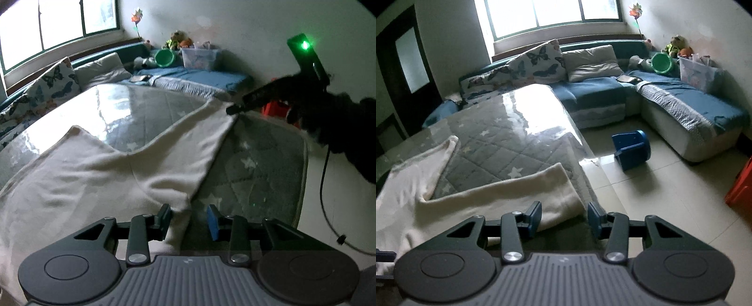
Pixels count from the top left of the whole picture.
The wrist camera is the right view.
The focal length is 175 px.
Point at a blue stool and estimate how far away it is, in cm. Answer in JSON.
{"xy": [632, 150], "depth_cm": 104.3}
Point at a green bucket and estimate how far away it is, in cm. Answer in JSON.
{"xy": [661, 62], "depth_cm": 141.5}
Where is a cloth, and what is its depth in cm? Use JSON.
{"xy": [516, 195], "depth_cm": 19.6}
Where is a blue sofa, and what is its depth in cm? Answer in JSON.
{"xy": [599, 94], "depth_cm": 130.7}
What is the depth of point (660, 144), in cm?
123.5
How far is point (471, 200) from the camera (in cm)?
19.8
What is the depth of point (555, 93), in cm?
142.0
